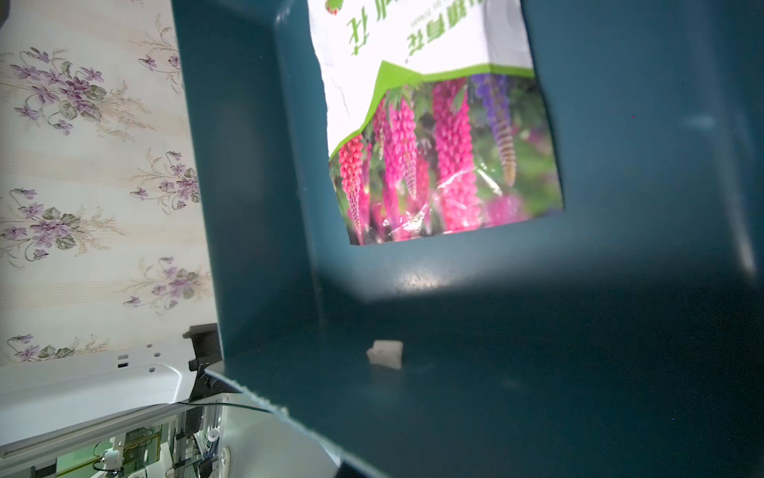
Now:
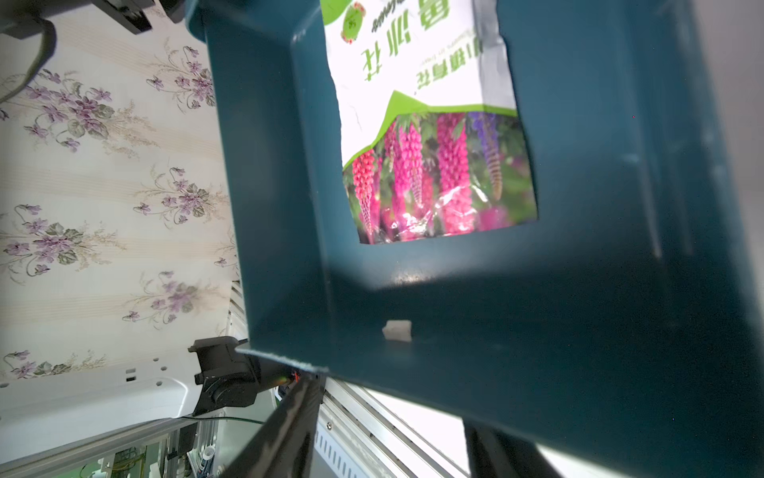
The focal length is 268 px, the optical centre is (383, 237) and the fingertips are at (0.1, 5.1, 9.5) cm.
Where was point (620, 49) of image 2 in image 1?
out of view
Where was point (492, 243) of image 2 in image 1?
[505, 243]
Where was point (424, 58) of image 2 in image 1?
[416, 16]
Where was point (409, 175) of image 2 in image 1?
[401, 162]
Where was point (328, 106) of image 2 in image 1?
[313, 90]
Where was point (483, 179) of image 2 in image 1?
[491, 160]
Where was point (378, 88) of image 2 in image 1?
[366, 61]
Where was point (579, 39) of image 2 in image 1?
out of view
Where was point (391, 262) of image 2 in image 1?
[384, 266]
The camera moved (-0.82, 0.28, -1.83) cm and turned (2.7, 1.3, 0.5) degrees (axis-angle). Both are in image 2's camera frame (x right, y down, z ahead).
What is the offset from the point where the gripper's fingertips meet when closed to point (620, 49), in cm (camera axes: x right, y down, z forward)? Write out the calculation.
Same point in image 1: out of view, so can't triangulate
Depth by eye ≈ 8.6 cm
Right of the camera ≈ 7.7 cm
Down from the camera ≈ -5.6 cm
Offset = (right, down, depth) - fingertips = (7.7, -5.6, 8.6) - (0.1, 5.1, 9.5) = (7.6, -10.7, -0.9) cm
Between the fingers? no
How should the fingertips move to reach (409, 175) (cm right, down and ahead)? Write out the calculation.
Same point in image 1: (401, 162)
Lens distortion: small
Corrected for the turn = (401, 162) rotated by (-2.7, -1.3, -0.5) degrees = (394, 175)
Shift in x = 394 - 409 = -15 px
Pixels from centre = 394 - 383 = 11 px
Depth = (focal length × move right - pixels from centre × move ahead) / shift = (268 × (-0.82) - 11 × (-1.83)) / (-15) = (-219.76 - (-20.13)) / (-15) = -199.63 / (-15) = 13.3 cm
Right of the camera ≈ 1.3 cm
Down from the camera ≈ -2.9 cm
Offset = (right, down, depth) - fingertips = (1.3, -2.9, 13.3) - (0.1, 5.1, 9.5) = (1.2, -8.0, 3.8) cm
Between the fingers? no
